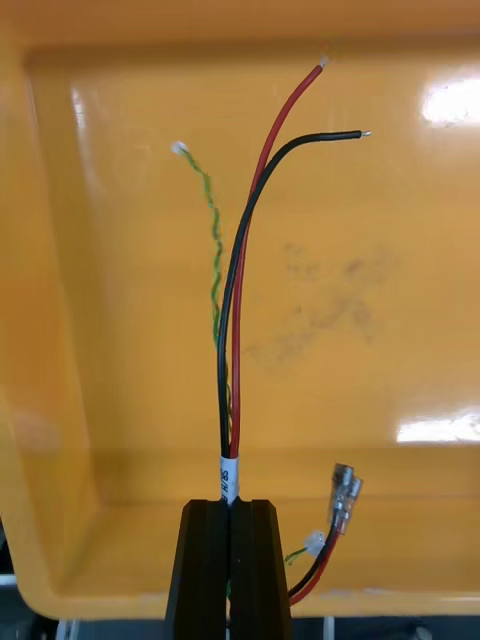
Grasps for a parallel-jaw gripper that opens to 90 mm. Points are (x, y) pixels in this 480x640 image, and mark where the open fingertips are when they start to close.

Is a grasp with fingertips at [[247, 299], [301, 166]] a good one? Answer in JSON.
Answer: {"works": false, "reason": "slips"}

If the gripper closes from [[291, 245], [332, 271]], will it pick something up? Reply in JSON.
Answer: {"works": false, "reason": "misses"}

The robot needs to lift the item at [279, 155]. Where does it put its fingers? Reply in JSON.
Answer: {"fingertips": [[227, 194], [271, 221]]}

